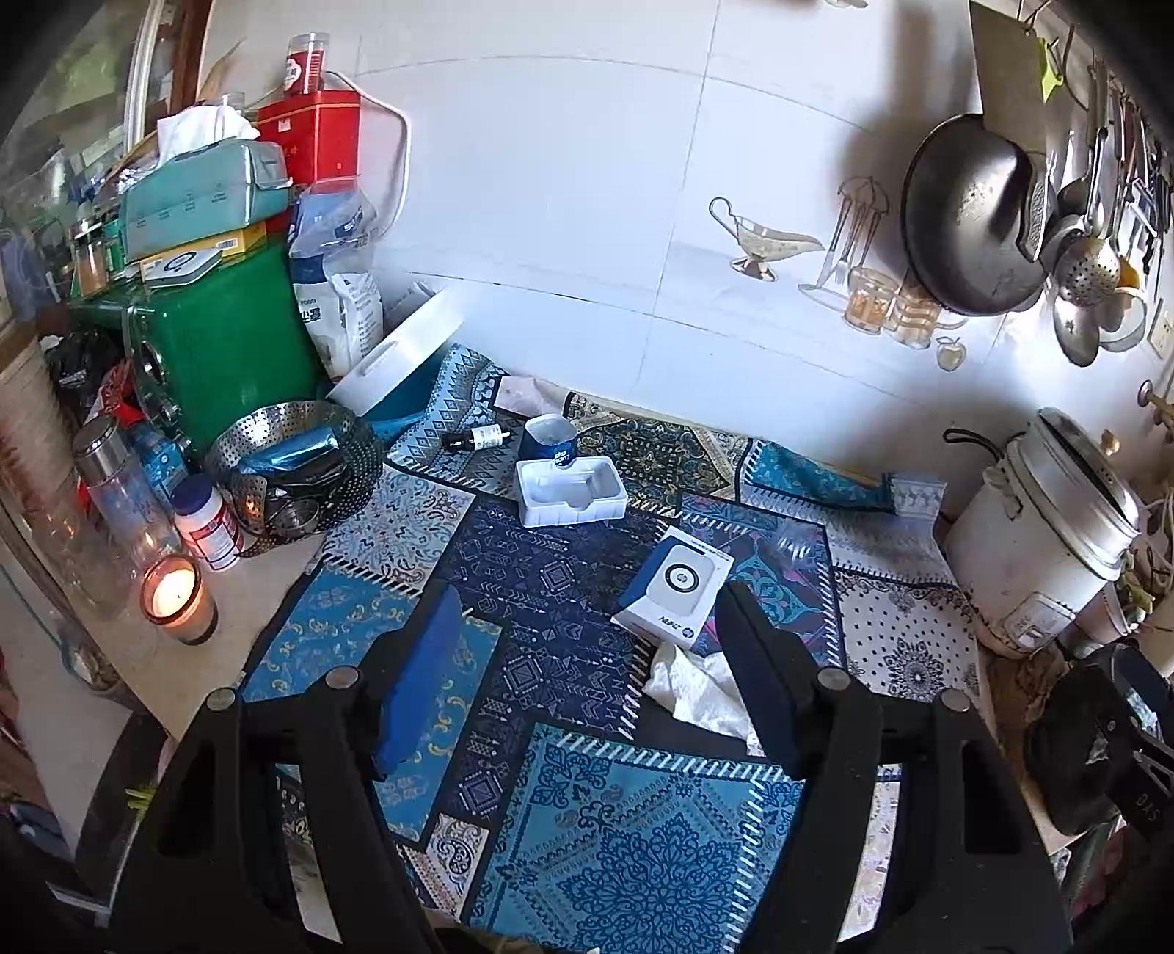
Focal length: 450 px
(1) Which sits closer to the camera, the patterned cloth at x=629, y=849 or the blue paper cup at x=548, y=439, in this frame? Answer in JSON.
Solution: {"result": "patterned cloth"}
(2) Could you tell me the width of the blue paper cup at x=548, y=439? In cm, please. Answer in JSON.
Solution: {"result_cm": 6.1}
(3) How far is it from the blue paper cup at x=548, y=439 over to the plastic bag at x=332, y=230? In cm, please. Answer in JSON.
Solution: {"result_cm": 33.8}
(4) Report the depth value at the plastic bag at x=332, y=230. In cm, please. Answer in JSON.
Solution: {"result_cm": 36.1}
